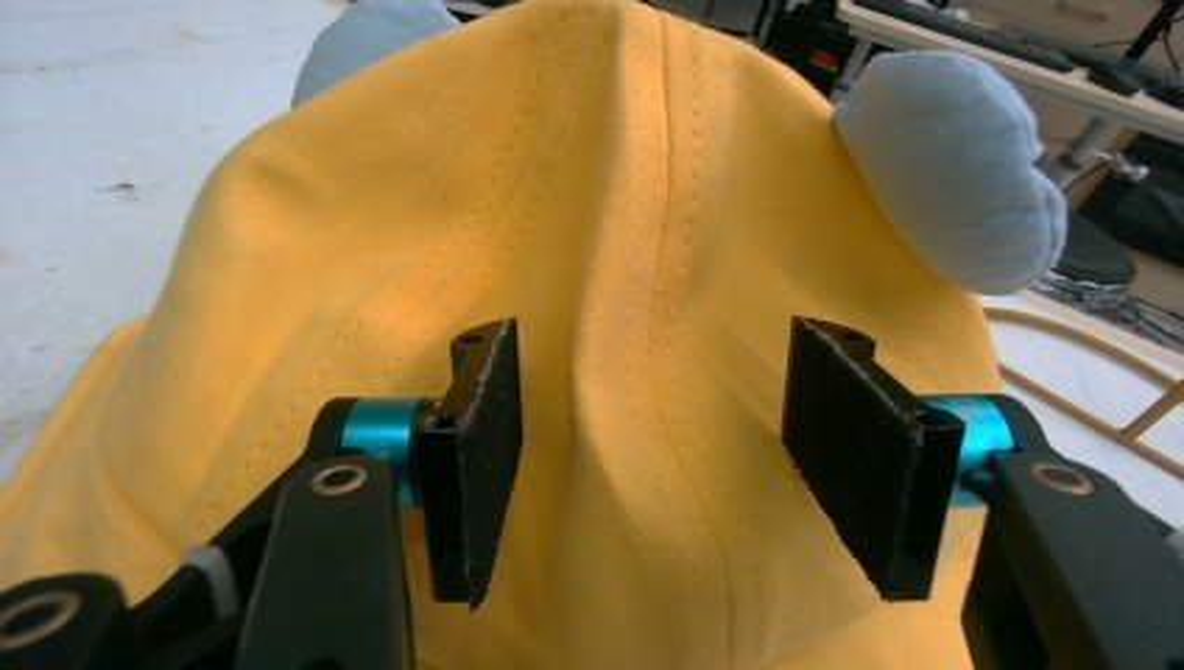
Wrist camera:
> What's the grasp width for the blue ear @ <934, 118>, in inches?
0.9 inches, roughly.
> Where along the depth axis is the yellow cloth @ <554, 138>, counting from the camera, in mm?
It's 99 millimetres away.
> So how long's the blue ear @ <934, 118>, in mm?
My estimate is 42 millimetres.
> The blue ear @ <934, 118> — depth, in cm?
It's 9.1 centimetres away.
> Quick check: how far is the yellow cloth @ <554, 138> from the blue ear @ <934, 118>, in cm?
Straight line: 5.8 centimetres.
